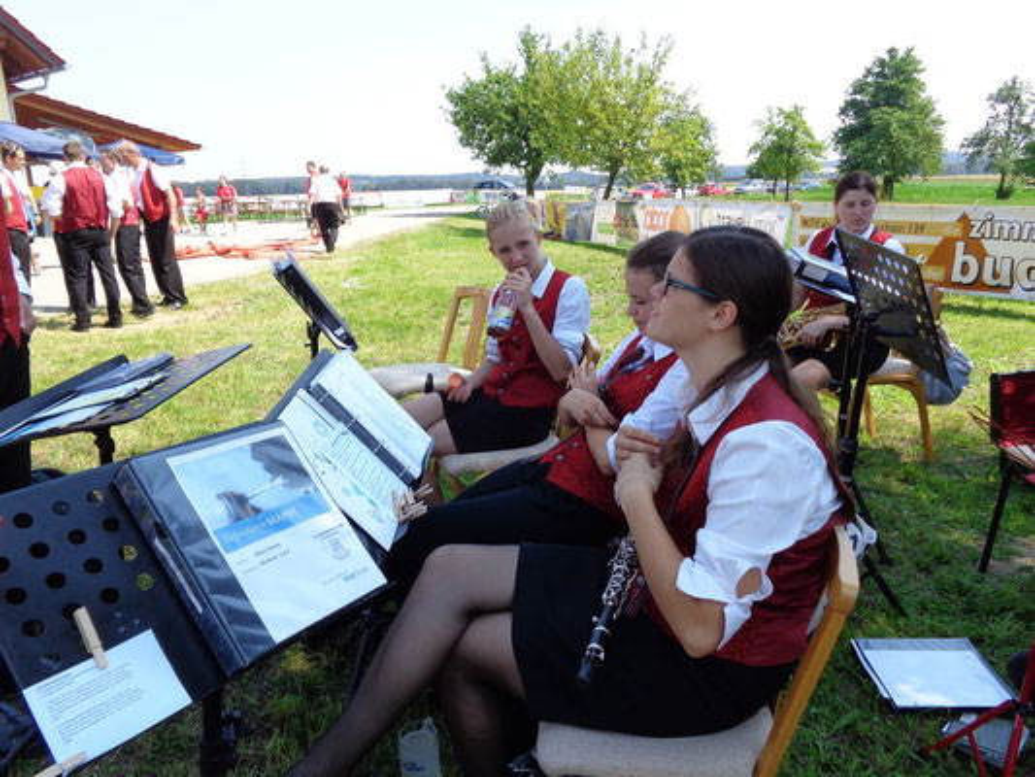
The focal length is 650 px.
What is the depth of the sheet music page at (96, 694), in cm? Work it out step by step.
Endpoints: (40, 733), (173, 668)
Actual span: about 26.7 cm
Span in the image = sqrt((173 - 40)^2 + (733 - 668)^2) = 148 px
Distance = focal length * actual span / span in the image = 650 * 26.7 / 148 = 117.3 cm
